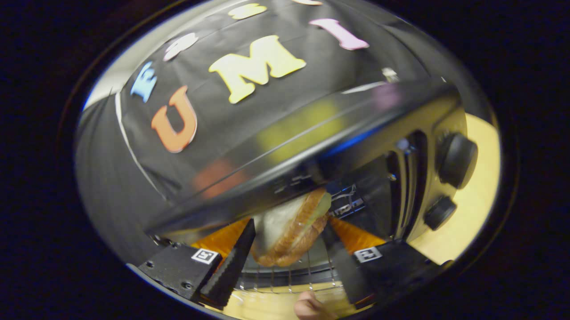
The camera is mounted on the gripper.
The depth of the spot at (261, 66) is 454 mm.
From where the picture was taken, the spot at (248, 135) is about 540 mm away.
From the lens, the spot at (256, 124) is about 530 mm away.
